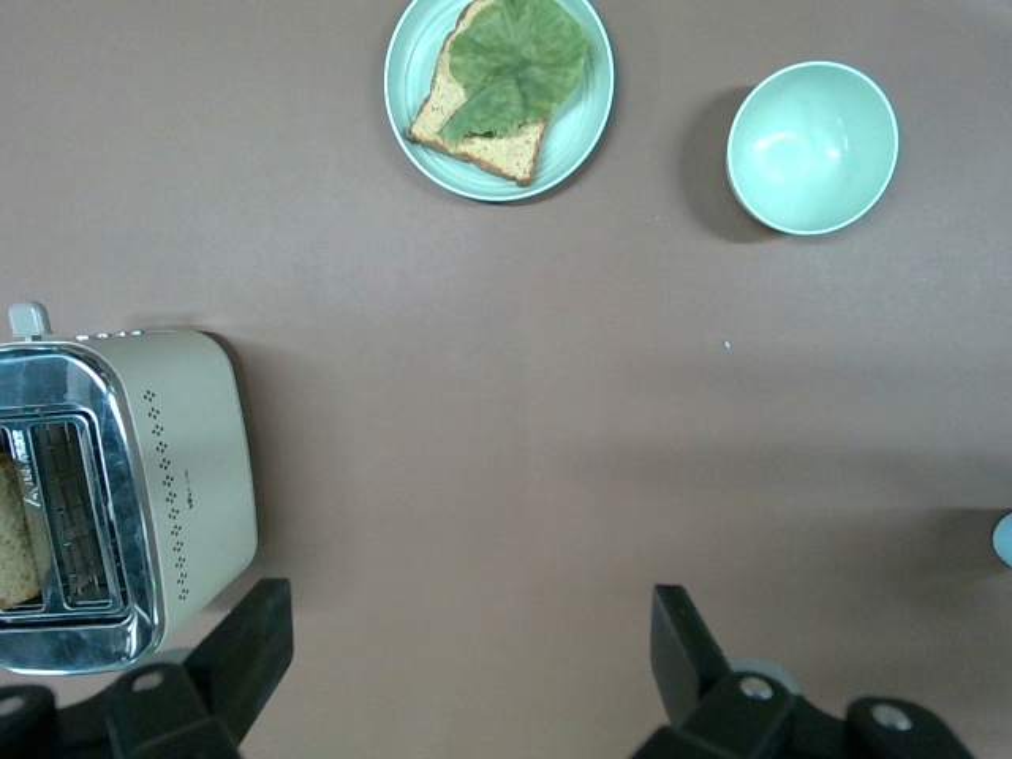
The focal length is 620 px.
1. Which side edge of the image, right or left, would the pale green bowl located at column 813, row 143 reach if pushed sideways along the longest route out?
left
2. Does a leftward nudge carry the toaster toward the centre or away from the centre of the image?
away from the centre
